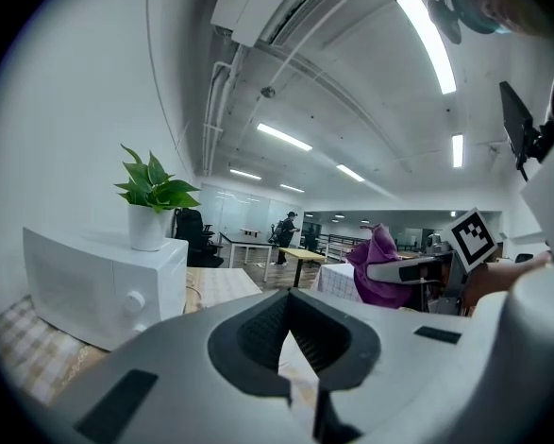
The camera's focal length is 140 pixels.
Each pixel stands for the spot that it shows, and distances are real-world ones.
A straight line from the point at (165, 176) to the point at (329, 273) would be 144 cm long.
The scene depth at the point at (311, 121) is 291 cm.
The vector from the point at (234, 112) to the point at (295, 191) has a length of 417 cm.
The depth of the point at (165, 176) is 29 cm.
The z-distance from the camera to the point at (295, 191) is 645 cm.
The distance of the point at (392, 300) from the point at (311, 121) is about 378 cm.
